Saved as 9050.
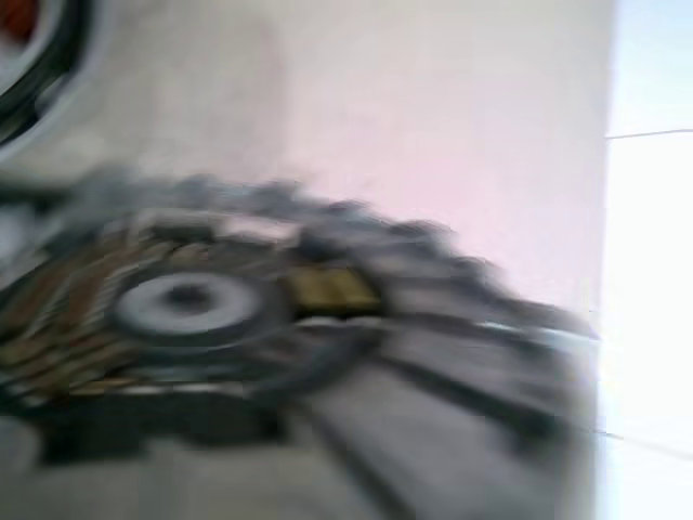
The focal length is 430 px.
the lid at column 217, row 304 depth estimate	7.4 cm
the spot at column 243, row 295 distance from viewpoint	7.7 cm
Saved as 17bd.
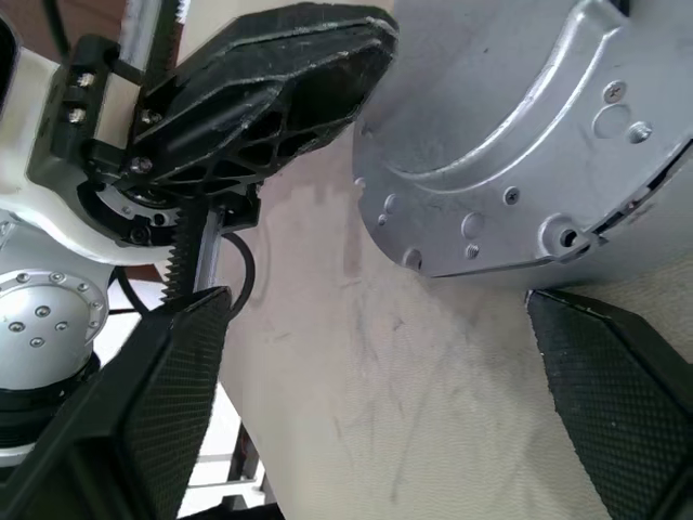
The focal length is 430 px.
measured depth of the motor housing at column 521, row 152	8.4 cm
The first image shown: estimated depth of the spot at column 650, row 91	46.1 cm
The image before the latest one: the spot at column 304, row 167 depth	17.1 cm
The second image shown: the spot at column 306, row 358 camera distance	18.7 cm
